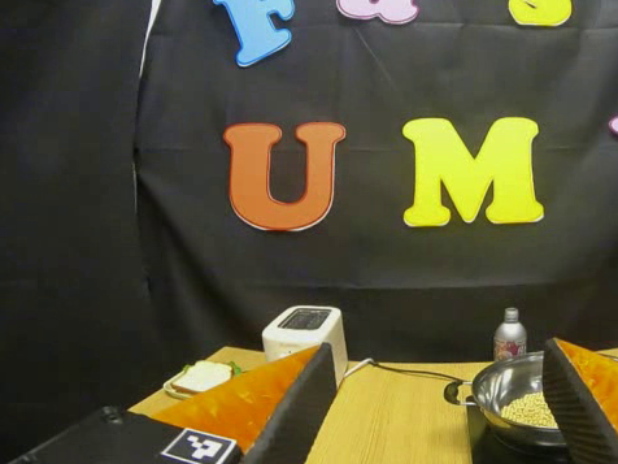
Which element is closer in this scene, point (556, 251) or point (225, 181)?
point (556, 251)

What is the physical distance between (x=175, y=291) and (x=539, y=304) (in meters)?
0.94

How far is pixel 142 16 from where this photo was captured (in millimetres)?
1022

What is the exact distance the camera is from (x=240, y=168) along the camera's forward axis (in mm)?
1045

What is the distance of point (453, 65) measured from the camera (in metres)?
0.90

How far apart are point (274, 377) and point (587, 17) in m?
1.19

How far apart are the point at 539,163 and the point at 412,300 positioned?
49.4cm

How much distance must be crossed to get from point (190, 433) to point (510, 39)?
1.10 m

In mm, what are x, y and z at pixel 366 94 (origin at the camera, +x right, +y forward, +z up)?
(130, 960, 380)

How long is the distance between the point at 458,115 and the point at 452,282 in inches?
18.25

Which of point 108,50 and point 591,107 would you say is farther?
point 108,50

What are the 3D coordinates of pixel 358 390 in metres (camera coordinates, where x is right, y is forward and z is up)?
(0.074, 0.767, -0.354)

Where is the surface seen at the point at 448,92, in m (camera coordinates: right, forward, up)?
(0.327, 0.910, 0.383)

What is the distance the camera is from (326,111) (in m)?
0.99

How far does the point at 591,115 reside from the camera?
808 mm

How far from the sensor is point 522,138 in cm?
87.1

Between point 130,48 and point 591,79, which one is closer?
point 591,79

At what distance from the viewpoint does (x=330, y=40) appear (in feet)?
3.18

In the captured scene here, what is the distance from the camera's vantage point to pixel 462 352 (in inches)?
37.22

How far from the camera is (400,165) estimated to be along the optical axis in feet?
3.13

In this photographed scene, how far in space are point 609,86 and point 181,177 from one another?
1.16 meters
